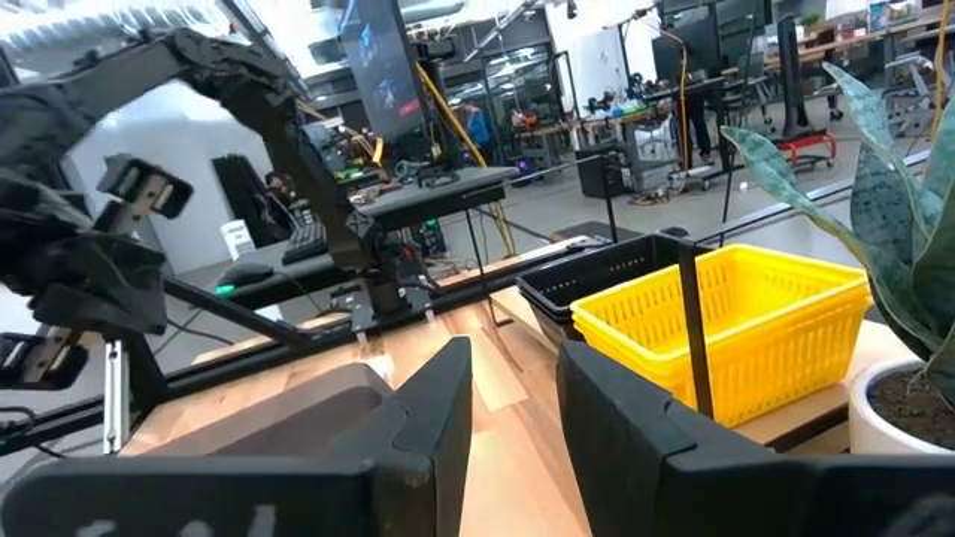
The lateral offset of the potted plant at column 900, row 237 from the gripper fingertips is 0.20 m right.
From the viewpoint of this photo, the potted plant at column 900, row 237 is 0.23 m away.
